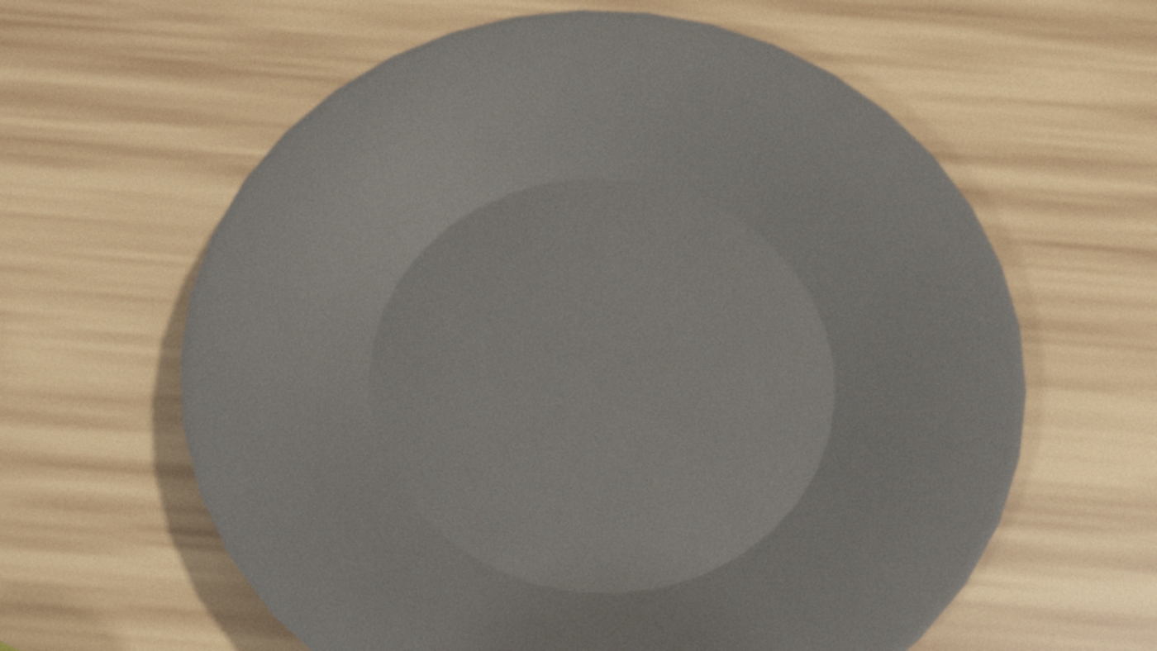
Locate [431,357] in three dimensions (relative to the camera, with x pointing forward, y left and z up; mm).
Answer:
(460, 37, -8)

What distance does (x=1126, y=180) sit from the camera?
1.626ft

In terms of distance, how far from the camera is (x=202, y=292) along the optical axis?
450 mm

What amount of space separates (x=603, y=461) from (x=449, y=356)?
0.048 m

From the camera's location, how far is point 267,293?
456 mm

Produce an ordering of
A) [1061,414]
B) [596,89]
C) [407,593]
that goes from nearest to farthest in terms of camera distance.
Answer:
[407,593] < [1061,414] < [596,89]

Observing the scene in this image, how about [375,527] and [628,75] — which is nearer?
[375,527]

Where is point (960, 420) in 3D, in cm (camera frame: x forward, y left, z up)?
(44.2, -9.3, -2.3)

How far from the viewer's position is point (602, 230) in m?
0.480

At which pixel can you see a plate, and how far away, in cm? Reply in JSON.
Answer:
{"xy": [602, 354], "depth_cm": 46.2}

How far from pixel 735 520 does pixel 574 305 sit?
0.232ft

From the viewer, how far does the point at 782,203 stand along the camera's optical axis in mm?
480

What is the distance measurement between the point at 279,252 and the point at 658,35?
118 mm

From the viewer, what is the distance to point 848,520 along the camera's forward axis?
43.6 cm

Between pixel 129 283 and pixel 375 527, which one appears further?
pixel 129 283

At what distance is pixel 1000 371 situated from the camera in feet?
1.461

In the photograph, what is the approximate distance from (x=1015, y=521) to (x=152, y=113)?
0.253 metres

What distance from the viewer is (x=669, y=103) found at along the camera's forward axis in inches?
19.28
